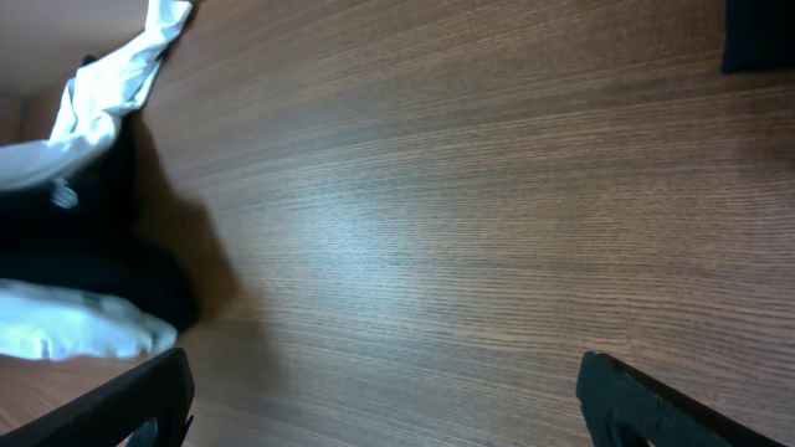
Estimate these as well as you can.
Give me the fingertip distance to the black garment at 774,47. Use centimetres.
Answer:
Looks like 25.0 centimeters.
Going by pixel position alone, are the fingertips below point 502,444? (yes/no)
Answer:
No.
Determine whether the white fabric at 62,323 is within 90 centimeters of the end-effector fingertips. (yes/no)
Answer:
yes
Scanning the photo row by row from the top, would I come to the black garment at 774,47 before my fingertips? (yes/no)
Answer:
Yes.
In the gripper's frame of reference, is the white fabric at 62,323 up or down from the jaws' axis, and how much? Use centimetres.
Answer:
Move 14.7 centimeters down.
